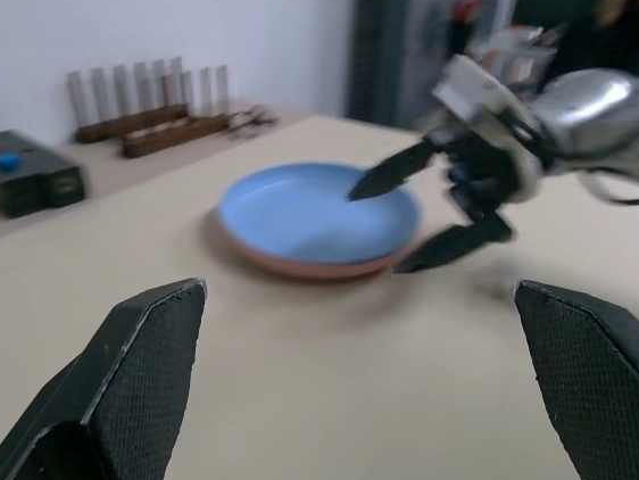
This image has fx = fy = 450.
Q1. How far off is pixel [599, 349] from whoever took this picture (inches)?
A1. 2.8 inches.

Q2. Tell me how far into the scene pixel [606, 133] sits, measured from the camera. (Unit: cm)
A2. 30.1 centimetres.

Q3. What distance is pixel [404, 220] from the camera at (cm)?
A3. 42.7 centimetres.

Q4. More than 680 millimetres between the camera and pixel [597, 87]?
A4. No.

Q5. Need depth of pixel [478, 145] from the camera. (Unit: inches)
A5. 12.3 inches.

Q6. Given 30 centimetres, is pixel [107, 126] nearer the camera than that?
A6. No.

